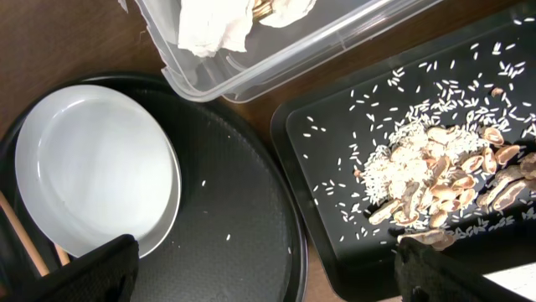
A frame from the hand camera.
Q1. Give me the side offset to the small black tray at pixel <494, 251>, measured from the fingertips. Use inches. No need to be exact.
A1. Best guess: 8 inches right.

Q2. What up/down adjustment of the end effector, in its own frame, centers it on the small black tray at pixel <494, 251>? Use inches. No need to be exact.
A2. The gripper should go 4 inches down.

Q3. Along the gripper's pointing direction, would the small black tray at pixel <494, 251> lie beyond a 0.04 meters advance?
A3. yes

